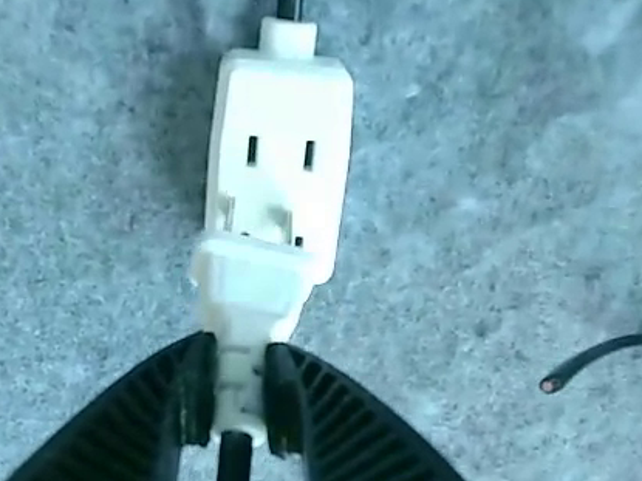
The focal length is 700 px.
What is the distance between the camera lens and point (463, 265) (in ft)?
0.574

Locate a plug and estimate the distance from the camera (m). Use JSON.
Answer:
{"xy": [252, 291], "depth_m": 0.132}

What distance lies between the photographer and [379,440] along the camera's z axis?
10.1 cm

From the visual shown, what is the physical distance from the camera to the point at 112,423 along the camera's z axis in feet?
0.332

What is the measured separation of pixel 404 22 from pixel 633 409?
0.410ft

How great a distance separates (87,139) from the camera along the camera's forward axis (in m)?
0.156

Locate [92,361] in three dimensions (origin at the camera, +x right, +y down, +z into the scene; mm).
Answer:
(-60, 31, 180)

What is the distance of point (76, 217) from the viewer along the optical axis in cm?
16.3

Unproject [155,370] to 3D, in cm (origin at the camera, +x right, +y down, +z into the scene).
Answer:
(-2.7, 2.2, 11.5)

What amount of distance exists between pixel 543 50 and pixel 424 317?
0.231 feet

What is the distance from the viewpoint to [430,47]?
15.2cm

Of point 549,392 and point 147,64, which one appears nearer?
point 147,64

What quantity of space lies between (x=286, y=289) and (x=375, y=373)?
6.4cm

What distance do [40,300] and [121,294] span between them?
0.020 m

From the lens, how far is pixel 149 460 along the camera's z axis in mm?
96

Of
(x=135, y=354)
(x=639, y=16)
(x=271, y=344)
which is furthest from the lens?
(x=135, y=354)

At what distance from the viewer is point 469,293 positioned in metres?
0.178

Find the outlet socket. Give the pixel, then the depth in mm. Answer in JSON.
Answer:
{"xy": [279, 135], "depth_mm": 140}

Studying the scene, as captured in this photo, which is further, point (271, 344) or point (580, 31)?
point (580, 31)
